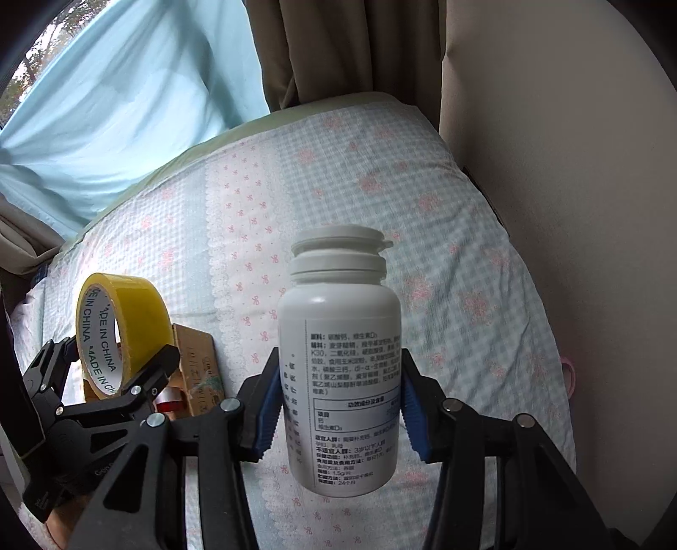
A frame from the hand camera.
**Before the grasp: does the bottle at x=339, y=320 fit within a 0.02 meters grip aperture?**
No

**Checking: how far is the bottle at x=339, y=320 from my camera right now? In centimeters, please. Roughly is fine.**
8 centimeters

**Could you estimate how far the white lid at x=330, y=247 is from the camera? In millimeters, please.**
88 millimeters

